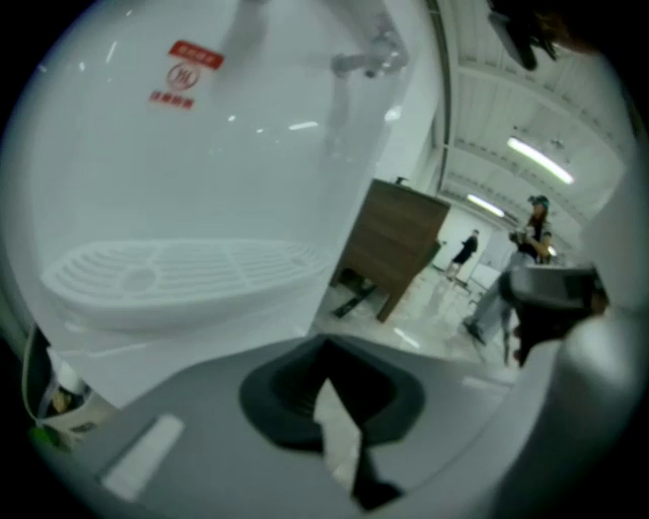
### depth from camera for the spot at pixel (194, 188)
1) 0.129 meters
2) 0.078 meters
2) 0.078 meters

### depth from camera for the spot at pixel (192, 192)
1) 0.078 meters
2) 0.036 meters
1) 0.078 meters

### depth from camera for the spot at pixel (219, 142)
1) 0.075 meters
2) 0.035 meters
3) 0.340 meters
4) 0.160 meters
1) 0.075 meters

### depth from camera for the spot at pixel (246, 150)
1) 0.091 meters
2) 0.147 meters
1) 0.091 meters

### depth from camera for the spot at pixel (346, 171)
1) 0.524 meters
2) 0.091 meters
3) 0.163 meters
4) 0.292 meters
3) 0.163 meters

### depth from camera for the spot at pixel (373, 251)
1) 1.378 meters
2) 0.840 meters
2) 0.840 meters

